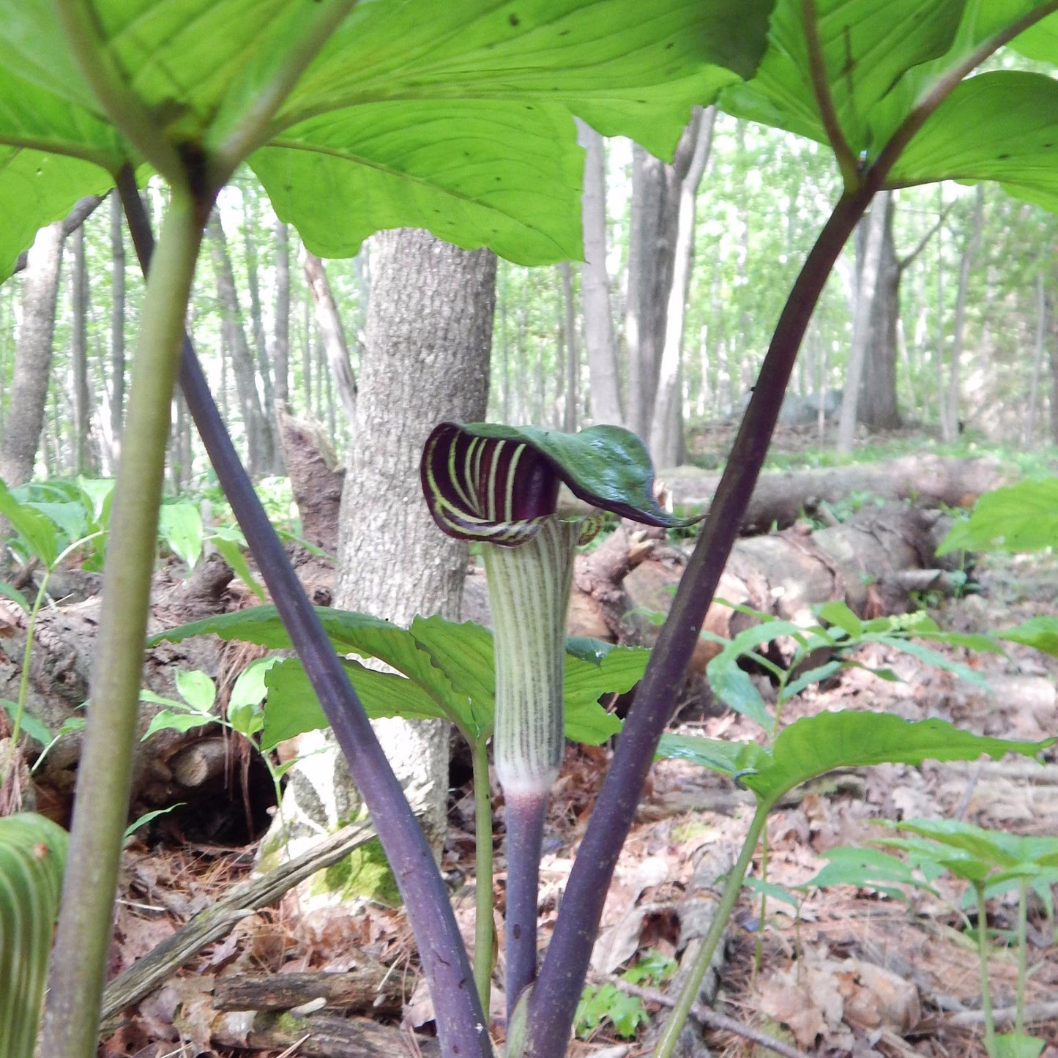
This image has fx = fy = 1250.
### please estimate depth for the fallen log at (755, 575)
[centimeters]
About 231.7 cm

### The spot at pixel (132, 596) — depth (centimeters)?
About 44.1 cm

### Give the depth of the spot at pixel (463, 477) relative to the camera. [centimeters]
About 57.4 cm

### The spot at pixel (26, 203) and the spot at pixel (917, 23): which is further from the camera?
The spot at pixel (26, 203)

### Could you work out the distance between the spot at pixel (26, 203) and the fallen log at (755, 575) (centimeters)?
About 182.7 cm

